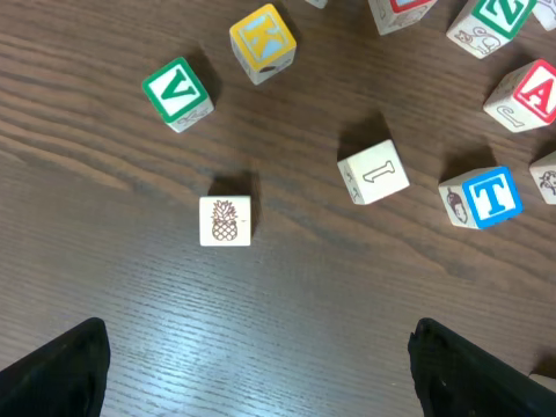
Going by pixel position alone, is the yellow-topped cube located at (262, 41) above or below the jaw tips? Above.
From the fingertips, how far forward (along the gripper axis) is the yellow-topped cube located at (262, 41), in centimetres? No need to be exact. 17 cm.
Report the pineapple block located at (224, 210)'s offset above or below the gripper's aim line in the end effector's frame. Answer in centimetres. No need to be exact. Down 3 cm.
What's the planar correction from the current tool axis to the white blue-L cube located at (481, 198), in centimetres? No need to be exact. Right 14 cm, down 2 cm.
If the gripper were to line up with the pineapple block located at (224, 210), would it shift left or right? Left.
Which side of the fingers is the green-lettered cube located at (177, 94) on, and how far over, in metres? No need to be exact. Left 0.05 m.
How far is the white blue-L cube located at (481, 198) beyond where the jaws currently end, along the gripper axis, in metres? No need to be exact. 0.13 m.
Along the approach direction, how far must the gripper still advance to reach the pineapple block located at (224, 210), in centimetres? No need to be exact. 13 cm.
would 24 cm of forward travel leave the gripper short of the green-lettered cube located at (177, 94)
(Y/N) N.
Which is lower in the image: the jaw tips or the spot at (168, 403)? The spot at (168, 403).
